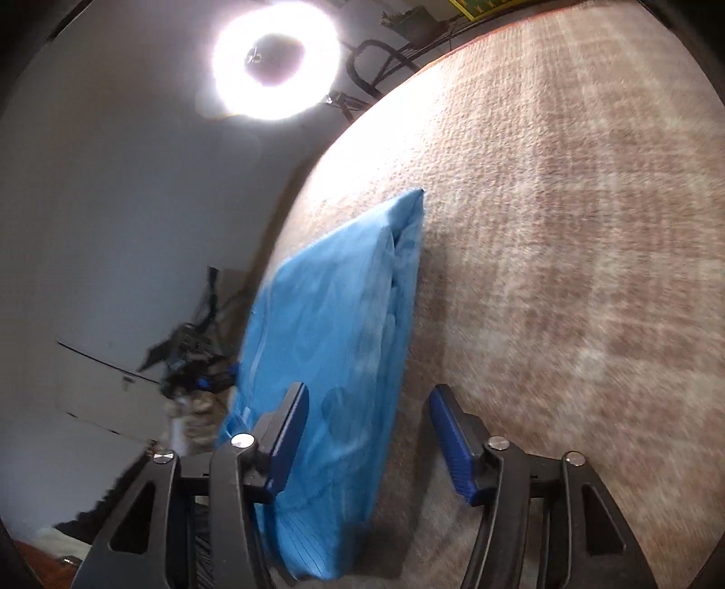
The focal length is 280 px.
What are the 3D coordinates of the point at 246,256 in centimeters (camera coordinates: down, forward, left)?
(-47.0, 236.5, 107.4)

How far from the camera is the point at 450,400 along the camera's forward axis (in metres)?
0.098

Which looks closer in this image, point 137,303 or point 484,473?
point 484,473

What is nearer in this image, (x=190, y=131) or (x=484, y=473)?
(x=484, y=473)

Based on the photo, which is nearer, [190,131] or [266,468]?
[266,468]

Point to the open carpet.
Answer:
[567,272]

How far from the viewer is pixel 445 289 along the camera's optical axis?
0.491ft

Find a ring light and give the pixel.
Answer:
(277,59)

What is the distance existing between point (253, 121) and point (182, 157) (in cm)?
72.0

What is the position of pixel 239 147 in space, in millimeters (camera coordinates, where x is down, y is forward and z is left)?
(-1450, 2040, 1120)

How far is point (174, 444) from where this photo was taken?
1.063ft

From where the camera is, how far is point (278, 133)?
6.864ft

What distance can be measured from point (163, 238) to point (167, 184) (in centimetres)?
48.5

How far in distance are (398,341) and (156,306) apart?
258.1cm

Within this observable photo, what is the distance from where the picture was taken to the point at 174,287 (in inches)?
79.42

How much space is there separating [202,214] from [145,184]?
0.650 meters

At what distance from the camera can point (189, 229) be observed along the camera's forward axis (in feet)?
6.572

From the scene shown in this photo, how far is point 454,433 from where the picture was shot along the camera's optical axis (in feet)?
0.262

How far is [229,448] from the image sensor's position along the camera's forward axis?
65 mm
